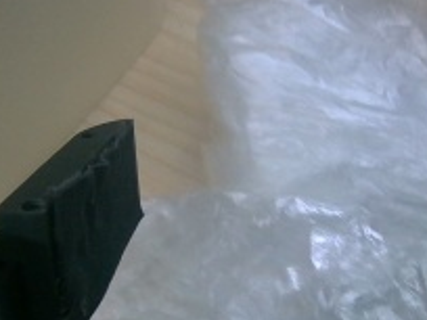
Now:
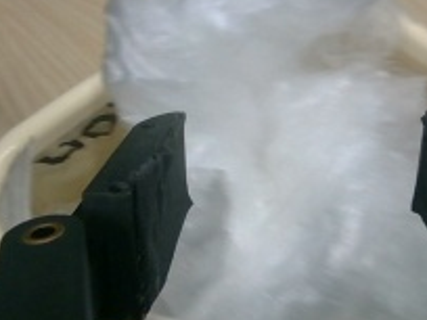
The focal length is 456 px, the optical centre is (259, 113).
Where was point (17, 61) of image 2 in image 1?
out of view
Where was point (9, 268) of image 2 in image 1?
on the gripper
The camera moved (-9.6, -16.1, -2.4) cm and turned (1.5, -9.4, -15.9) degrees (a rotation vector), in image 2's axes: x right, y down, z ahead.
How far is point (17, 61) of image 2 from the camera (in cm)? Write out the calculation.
In image 1: out of view, so can't triangulate
Estimated depth: about 34.9 cm
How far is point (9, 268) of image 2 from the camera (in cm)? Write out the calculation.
In image 1: it moves with the camera, so can't triangulate
Estimated depth: about 5.7 cm
